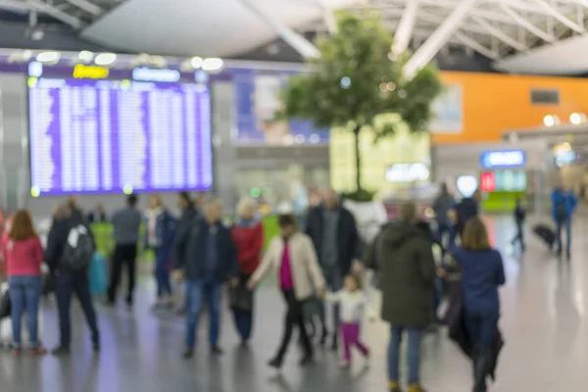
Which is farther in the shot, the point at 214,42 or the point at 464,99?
the point at 464,99

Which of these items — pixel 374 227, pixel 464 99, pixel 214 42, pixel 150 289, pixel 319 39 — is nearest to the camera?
pixel 150 289

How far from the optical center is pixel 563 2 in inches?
1148

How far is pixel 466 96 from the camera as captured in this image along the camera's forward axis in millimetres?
45344

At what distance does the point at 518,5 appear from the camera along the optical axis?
115 ft

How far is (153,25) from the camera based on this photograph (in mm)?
33656

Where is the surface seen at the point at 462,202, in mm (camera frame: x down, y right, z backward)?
(119, 3135, -16656)

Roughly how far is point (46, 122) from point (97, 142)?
3.43 feet

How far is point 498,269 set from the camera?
664 centimetres

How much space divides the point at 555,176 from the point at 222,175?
28.9 metres

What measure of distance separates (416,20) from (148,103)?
94.6 feet

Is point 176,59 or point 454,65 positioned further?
point 454,65

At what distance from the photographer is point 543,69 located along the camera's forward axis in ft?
154

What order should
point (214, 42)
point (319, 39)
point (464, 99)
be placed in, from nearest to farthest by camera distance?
1. point (319, 39)
2. point (214, 42)
3. point (464, 99)

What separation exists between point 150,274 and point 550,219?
22804 mm

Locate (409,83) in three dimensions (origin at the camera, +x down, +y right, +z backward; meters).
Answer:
(-2.82, 2.89, -22.42)

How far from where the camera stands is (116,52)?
1513 inches

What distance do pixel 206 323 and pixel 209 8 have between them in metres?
21.5

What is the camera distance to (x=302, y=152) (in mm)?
40438

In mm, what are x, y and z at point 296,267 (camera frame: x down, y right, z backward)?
(673, 23, -8453)

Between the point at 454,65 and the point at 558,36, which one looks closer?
the point at 558,36

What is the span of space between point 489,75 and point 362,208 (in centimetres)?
2860

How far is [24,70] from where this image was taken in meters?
15.8
